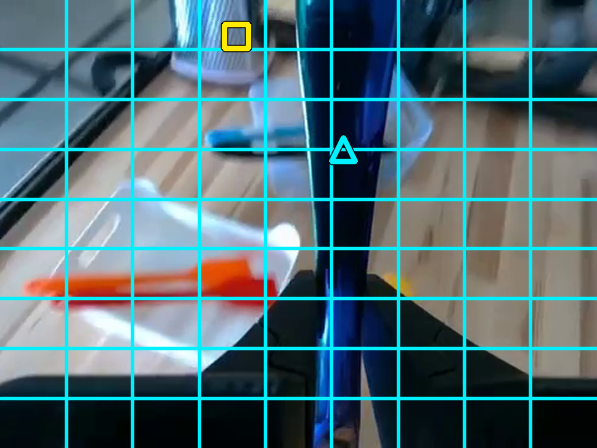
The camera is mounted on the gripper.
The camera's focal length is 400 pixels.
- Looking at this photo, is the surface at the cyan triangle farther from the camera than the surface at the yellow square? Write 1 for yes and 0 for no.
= 0
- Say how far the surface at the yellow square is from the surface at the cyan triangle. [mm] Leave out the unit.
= 569
